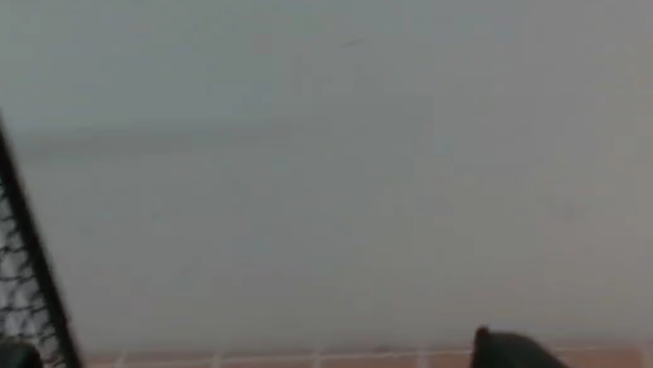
The distance from the surface at <598, 30> to the surface at <125, 188> is 0.210 m.
From the viewpoint of this photo, the surface at <125, 188> is 0.504 m away.
From the viewpoint of this photo, the surface at <77, 138> is 0.486 m away.
The segment joining the surface at <450, 269> and the surface at <5, 9> has a length of 0.227 m.
